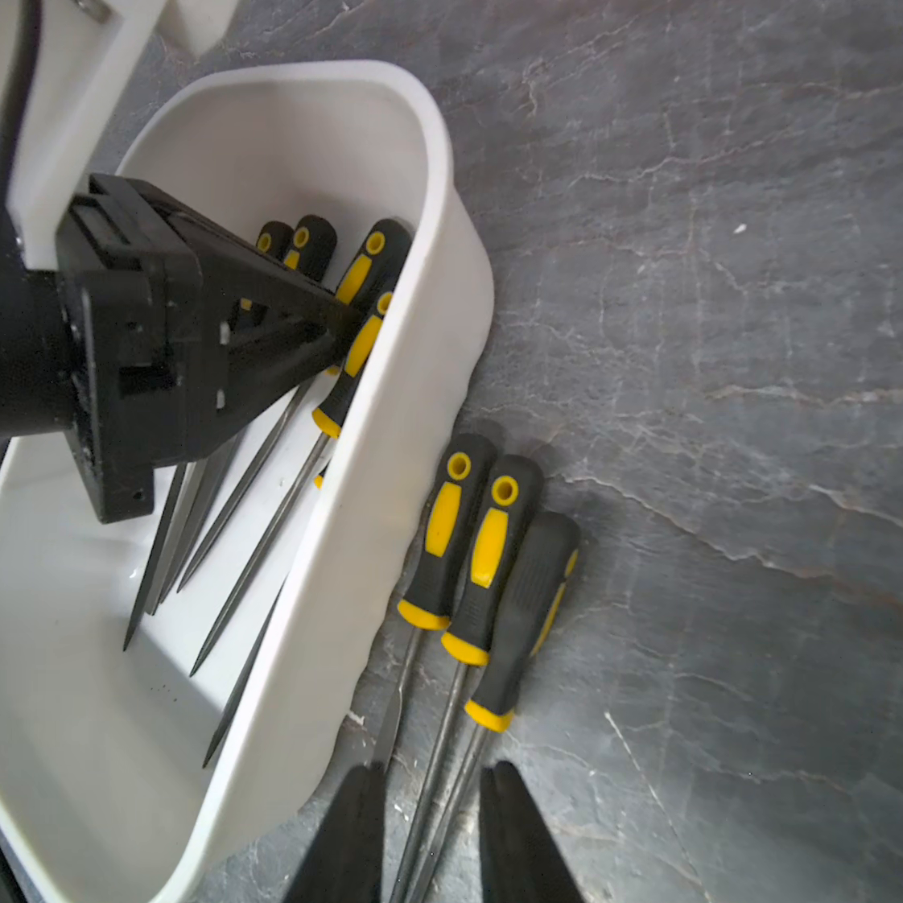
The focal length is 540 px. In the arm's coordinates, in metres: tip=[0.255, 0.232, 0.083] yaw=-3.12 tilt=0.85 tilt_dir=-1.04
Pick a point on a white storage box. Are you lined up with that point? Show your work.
White storage box: at (84, 726)
Going straight down, the gripper lands at: (558, 724)
Offset right in the picture ≈ -0.186 m
Offset up in the picture ≈ -0.011 m
Picture right, in the arm's axes = (cos(yaw), sin(yaw)) = (cos(-3.12), sin(-3.12)) = (-1.000, -0.022)
Picture up, in the arm's axes = (-sin(yaw), cos(yaw)) = (0.022, -1.000)
Move = offset right × picture right + offset up × picture up = -0.186 × (-1.000, -0.022) + (-0.011) × (0.022, -1.000) = (0.186, 0.015) m
New position = tip + move = (0.255, 0.232) + (0.186, 0.015) = (0.441, 0.247) m
Length of the move = √(0.186² + 0.015²) = 0.187 m
Lined up (within 0.02 m)? 0.187 ≥ 0.02, so no
